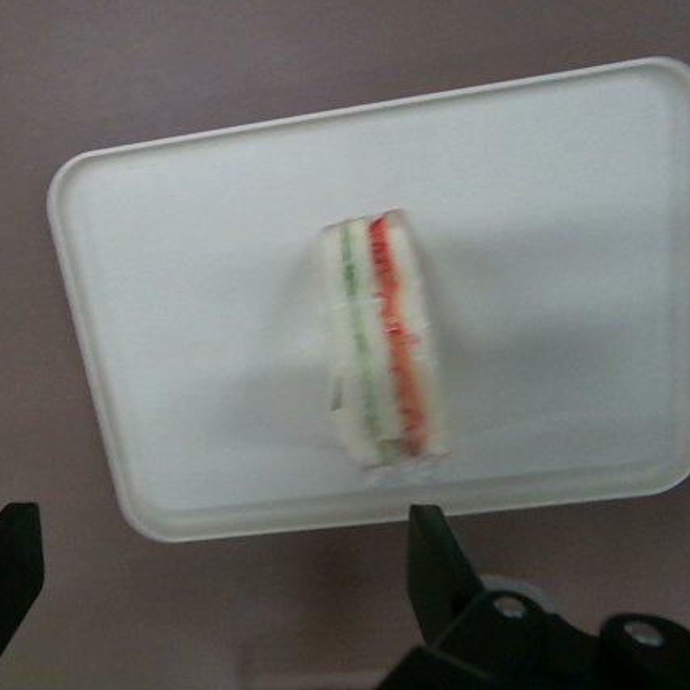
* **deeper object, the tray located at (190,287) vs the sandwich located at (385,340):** The tray.
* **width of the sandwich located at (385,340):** 5.4 centimetres.
